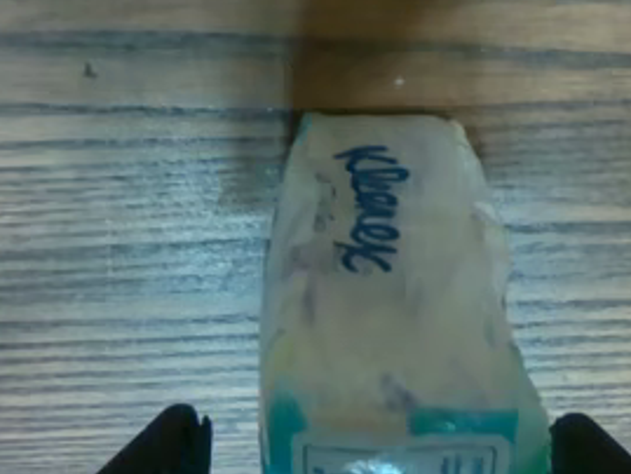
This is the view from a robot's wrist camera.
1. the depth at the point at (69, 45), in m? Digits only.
0.100
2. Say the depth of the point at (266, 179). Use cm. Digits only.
11.2
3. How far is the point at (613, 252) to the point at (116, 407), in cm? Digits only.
9.1
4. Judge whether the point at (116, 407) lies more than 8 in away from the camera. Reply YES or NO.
NO.
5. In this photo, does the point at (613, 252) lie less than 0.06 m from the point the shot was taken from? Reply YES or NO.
NO.
